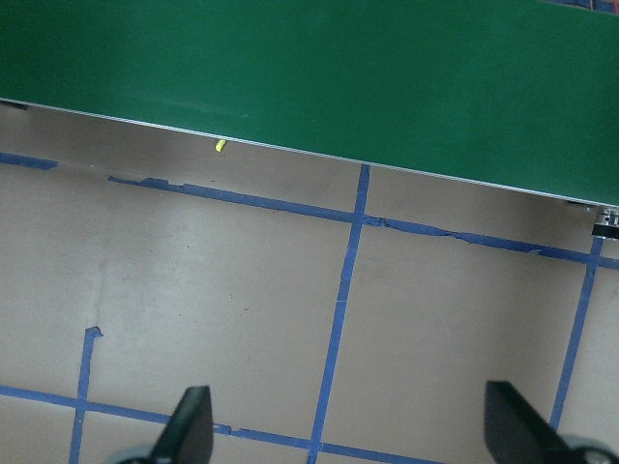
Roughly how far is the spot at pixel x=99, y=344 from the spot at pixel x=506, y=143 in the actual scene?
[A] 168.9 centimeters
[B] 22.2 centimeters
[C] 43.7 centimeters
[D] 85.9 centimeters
[C] 43.7 centimeters

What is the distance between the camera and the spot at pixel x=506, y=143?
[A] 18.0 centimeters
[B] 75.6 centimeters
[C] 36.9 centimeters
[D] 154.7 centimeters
[C] 36.9 centimeters

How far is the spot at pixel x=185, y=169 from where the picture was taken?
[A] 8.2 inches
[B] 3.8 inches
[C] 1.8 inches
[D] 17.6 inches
[D] 17.6 inches

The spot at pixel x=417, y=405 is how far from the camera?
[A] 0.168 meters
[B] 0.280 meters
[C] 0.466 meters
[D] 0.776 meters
[C] 0.466 meters

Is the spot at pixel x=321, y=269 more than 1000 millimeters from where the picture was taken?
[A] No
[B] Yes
[A] No

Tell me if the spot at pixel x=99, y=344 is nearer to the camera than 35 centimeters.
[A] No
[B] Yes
[A] No

